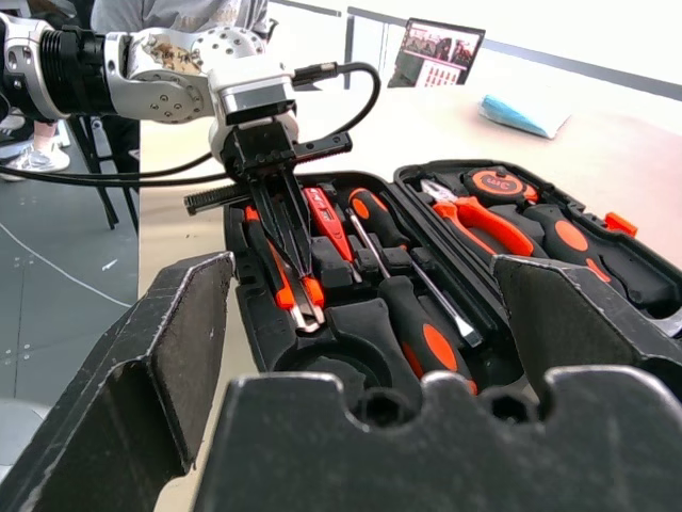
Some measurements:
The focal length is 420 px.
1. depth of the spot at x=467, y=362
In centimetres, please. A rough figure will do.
24 centimetres
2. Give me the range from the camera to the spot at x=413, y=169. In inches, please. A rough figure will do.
16 inches
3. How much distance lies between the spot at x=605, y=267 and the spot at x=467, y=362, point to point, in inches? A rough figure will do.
6 inches
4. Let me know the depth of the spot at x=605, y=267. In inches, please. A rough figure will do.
12 inches
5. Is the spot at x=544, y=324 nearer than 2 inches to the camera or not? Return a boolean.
False
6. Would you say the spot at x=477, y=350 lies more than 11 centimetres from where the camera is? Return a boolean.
True
